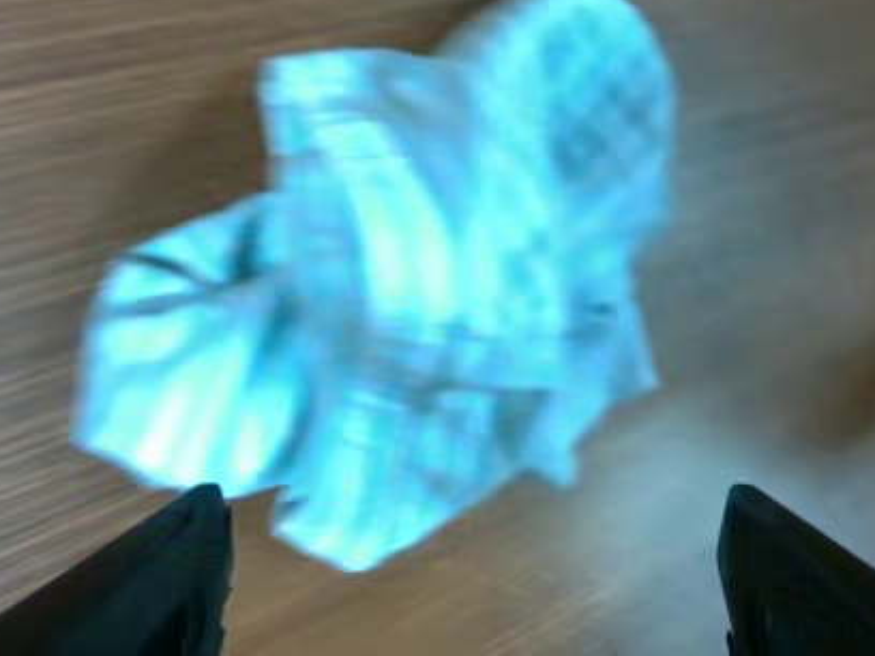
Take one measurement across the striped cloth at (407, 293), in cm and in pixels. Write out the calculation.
True span: about 16.8 cm
Endpoints: (260, 489), (626, 2)
Span in the image = sqrt((626 - 260)^2 + (489 - 2)^2) = 609 px
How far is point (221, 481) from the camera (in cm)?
17.0
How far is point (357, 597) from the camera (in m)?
0.21
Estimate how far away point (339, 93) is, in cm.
15.8
